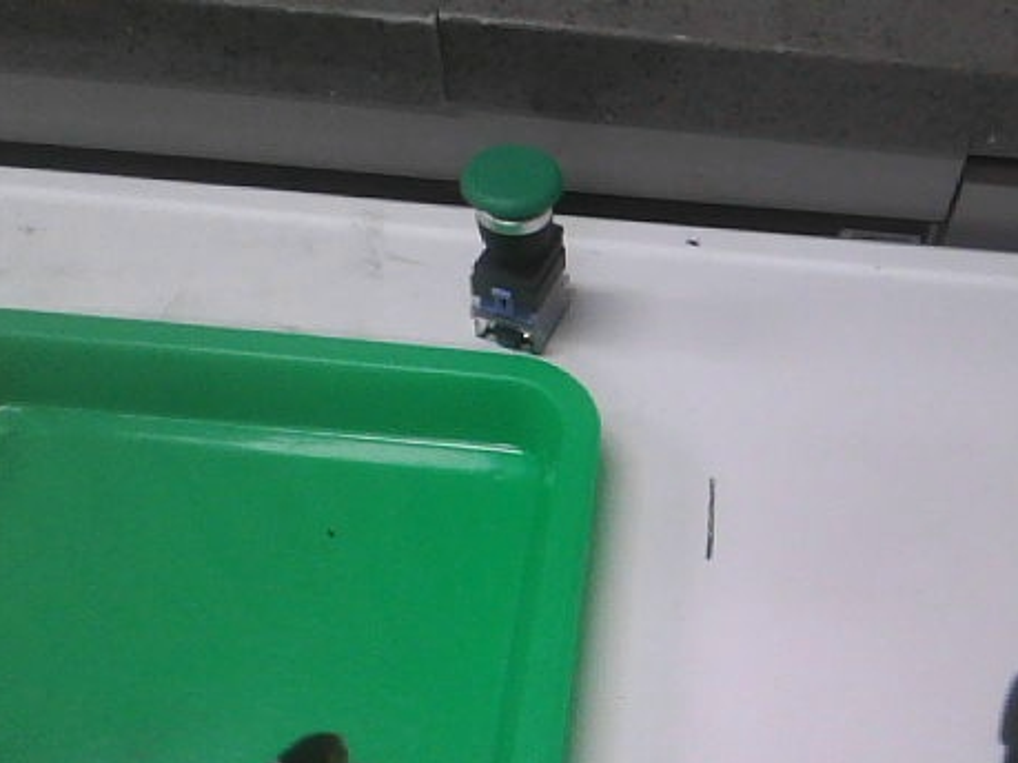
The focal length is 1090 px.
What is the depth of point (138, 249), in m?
0.475
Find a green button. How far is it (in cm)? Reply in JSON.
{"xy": [513, 182], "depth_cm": 40.2}
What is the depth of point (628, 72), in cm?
43.8
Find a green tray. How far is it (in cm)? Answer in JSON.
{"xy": [240, 542], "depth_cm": 38.8}
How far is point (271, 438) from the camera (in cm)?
41.6
